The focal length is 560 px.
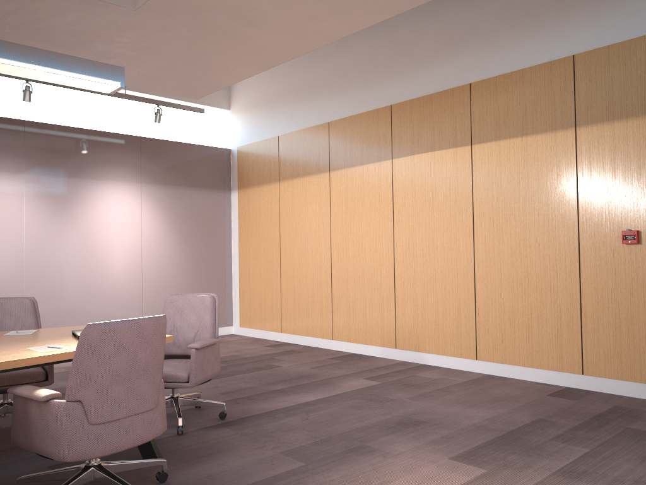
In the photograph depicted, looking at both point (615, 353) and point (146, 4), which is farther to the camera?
point (615, 353)

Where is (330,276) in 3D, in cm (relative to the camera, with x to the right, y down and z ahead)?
(11, 46, 746)

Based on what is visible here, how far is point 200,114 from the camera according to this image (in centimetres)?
925

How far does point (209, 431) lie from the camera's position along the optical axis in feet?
13.1

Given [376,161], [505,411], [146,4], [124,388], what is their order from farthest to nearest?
[376,161]
[505,411]
[146,4]
[124,388]

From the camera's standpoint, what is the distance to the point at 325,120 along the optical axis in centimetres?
756

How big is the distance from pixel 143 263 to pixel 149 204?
867mm

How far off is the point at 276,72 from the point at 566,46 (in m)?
4.40

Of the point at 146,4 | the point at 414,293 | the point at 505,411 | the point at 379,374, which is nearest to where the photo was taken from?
the point at 146,4

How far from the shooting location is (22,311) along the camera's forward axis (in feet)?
14.6

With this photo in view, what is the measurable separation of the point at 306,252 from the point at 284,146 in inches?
63.9

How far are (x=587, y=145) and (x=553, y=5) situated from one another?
4.56 ft

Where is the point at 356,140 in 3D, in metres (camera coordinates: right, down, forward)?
(0.43, -1.30, 7.12)

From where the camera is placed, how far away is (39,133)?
724cm

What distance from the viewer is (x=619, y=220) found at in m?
4.82

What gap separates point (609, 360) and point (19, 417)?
14.8ft

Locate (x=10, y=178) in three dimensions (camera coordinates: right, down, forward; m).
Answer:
(-3.91, -0.80, 7.00)

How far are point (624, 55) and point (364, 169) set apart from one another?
3.10 metres

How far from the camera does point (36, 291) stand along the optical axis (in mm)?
7163

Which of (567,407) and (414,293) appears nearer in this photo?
(567,407)

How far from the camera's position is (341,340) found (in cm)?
730

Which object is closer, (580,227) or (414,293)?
(580,227)

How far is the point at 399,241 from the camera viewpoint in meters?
6.60
